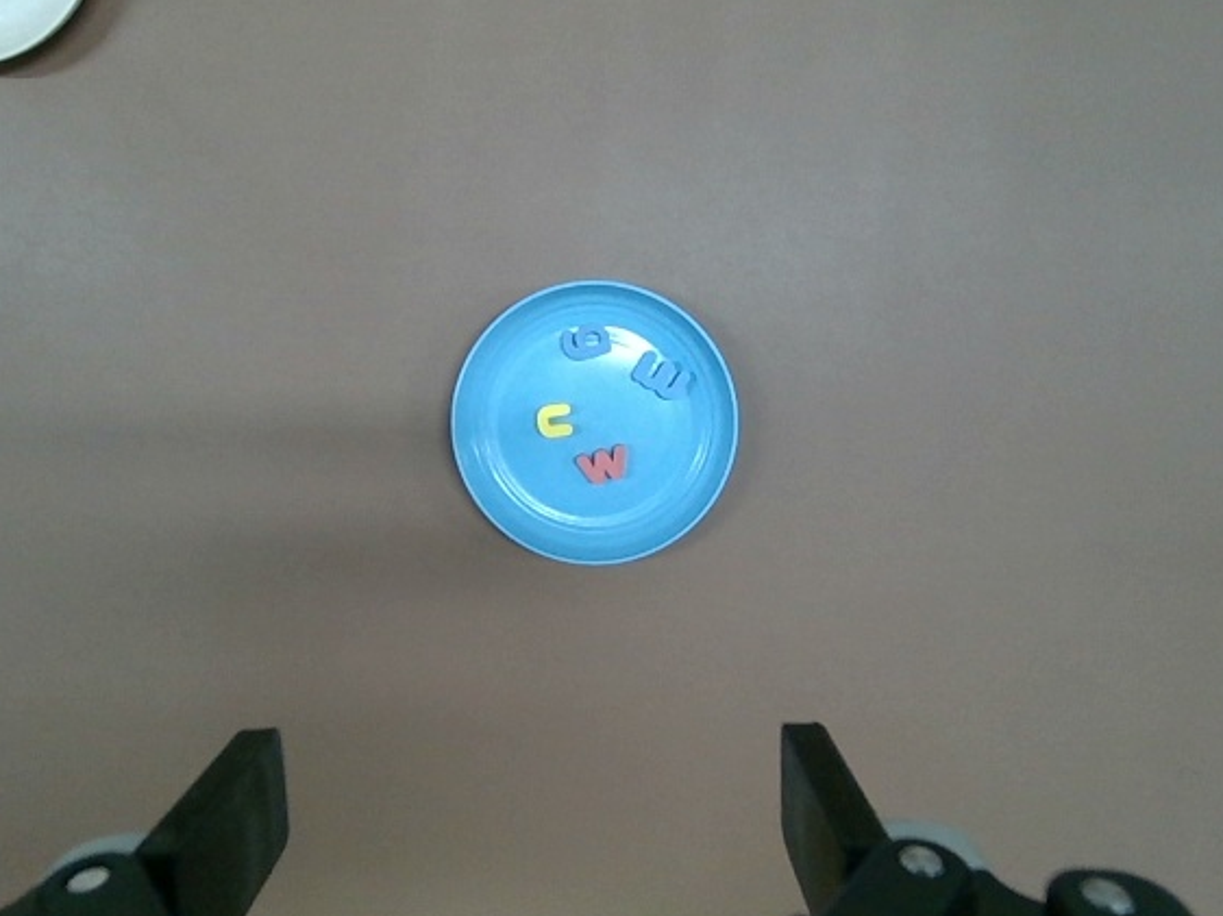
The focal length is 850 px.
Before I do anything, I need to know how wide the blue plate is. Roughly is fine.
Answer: 20 centimeters
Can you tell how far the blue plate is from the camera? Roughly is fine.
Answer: 60 centimeters
